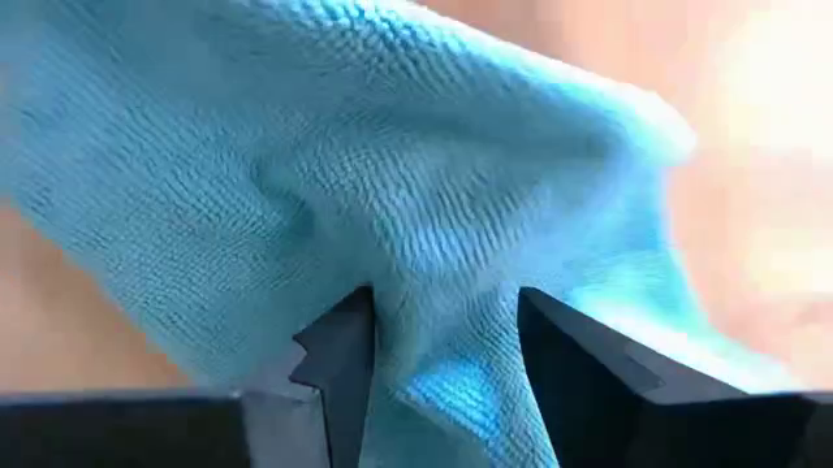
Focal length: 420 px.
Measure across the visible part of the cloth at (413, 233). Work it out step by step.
Physical span ~ 18.2 cm
Edge pixels: (44, 233), (665, 233)
Span in pixels = 665 - 44 = 621 px
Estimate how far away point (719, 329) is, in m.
0.150
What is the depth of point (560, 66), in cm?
9.6
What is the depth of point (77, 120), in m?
0.105
